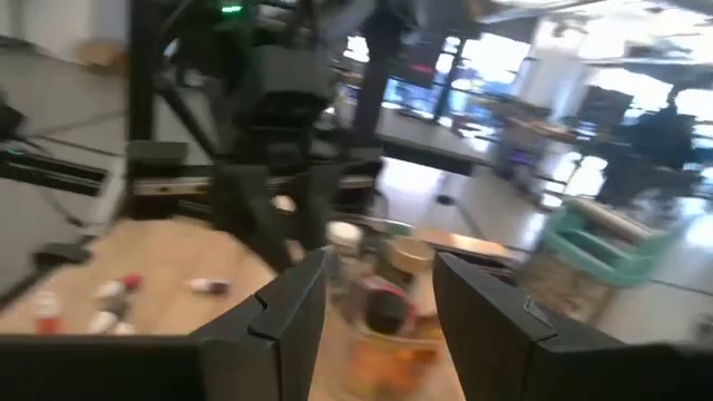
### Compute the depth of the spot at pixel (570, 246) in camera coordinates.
About 44.5 cm

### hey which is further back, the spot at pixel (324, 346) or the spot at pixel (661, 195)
The spot at pixel (661, 195)

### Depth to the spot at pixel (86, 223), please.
About 53.8 cm

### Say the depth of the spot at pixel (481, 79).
About 438.3 cm

